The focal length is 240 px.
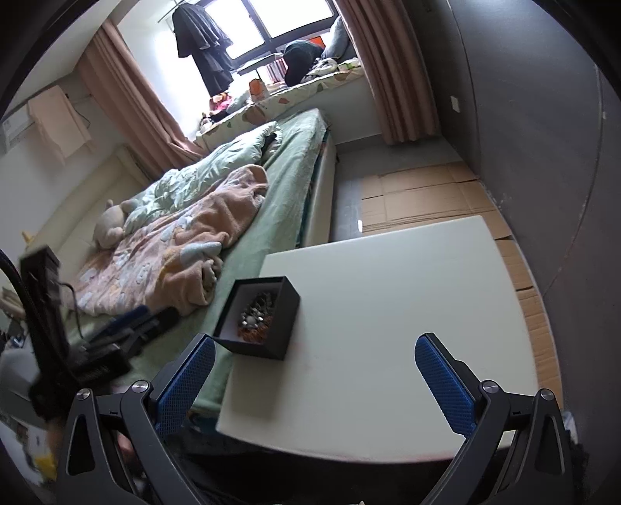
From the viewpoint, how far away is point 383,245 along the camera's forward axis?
402mm

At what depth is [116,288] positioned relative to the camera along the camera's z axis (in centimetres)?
74.5

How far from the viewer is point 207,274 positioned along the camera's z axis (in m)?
0.488

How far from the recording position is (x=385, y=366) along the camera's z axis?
27.4 centimetres

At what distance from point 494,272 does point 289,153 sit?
0.884m

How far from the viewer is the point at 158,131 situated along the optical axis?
149.1 centimetres

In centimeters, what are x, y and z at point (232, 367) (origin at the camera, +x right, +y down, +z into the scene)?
(-13.4, 16.5, 35.5)

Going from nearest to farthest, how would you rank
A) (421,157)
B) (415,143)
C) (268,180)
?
(268,180) < (421,157) < (415,143)

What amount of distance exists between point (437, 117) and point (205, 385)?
193.2cm

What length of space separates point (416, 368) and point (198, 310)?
0.448 m

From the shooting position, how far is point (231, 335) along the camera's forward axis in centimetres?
37.1

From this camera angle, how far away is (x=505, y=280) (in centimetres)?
25.9

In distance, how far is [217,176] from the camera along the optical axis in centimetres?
89.3

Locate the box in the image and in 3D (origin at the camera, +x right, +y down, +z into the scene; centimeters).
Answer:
(285, 330), at (-4.2, 9.4, 34.7)

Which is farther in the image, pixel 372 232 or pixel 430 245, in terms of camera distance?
pixel 372 232

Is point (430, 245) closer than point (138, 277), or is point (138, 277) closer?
point (430, 245)

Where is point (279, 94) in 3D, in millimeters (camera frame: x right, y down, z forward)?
(-255, -1261, 1404)

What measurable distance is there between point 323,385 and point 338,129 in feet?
5.823

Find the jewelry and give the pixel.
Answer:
[256, 319]
